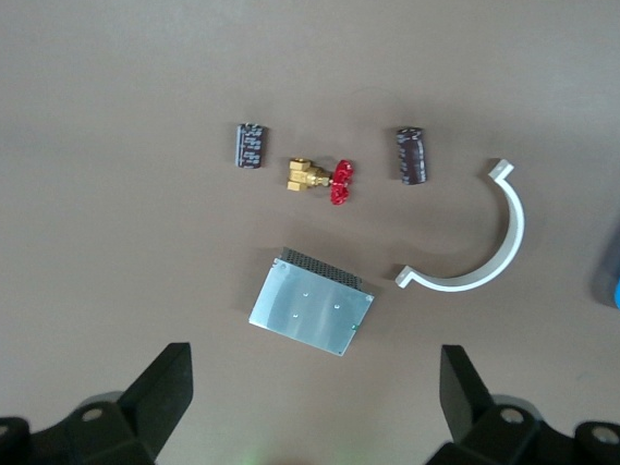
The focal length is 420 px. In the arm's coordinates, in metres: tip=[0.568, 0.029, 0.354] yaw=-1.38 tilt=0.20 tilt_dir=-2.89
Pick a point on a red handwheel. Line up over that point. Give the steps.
Red handwheel: pixel (344, 170)
Spot straight below the gripper: (329, 181)
Offset right in the picture ≈ 0.018 m
Offset up in the picture ≈ 0.015 m
Picture right, in the arm's axes = (cos(yaw), sin(yaw)) = (cos(-1.38), sin(-1.38)) = (0.190, -0.982)
Picture up, in the arm's axes = (-sin(yaw), cos(yaw)) = (0.982, 0.190)
Move = offset right × picture right + offset up × picture up = 0.018 × (0.190, -0.982) + 0.015 × (0.982, 0.190) = (0.018, -0.015) m
Goal = tip + move = (0.568, 0.029) + (0.018, -0.015) = (0.586, 0.014) m
Distance to move = √(0.018² + (-0.015)²) = 0.023 m
Lined up before the move (within 0.02 m)? 0.023 ≥ 0.02, so no
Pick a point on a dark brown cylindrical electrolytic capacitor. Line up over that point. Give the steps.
Dark brown cylindrical electrolytic capacitor: pixel (410, 137)
Spot straight below the gripper: (329, 181)
Offset right in the picture ≈ 0.091 m
Offset up in the picture ≈ 0.049 m
Picture right, in the arm's axes = (cos(yaw), sin(yaw)) = (cos(-1.38), sin(-1.38)) = (0.190, -0.982)
Picture up, in the arm's axes = (-sin(yaw), cos(yaw)) = (0.982, 0.190)
Move = offset right × picture right + offset up × picture up = 0.091 × (0.190, -0.982) + 0.049 × (0.982, 0.190) = (0.065, -0.080) m
Goal = tip + move = (0.568, 0.029) + (0.065, -0.080) = (0.633, -0.051) m
Distance to move = √(0.065² + (-0.080)²) = 0.103 m
Lined up before the move (within 0.02 m)? 0.103 ≥ 0.02, so no
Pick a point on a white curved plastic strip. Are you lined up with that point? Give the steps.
White curved plastic strip: pixel (483, 274)
Spot straight below the gripper: (329, 181)
Offset right in the picture ≈ 0.190 m
Offset up in the picture ≈ -0.126 m
Picture right, in the arm's axes = (cos(yaw), sin(yaw)) = (cos(-1.38), sin(-1.38)) = (0.190, -0.982)
Picture up, in the arm's axes = (-sin(yaw), cos(yaw)) = (0.982, 0.190)
Move = offset right × picture right + offset up × picture up = 0.190 × (0.190, -0.982) + (-0.126) × (0.982, 0.190) = (-0.088, -0.211) m
Goal = tip + move = (0.568, 0.029) + (-0.088, -0.211) = (0.480, -0.182) m
Distance to move = √((-0.088)² + (-0.211)²) = 0.229 m
Lined up (within 0.02 m)? 0.229 ≥ 0.02, so no
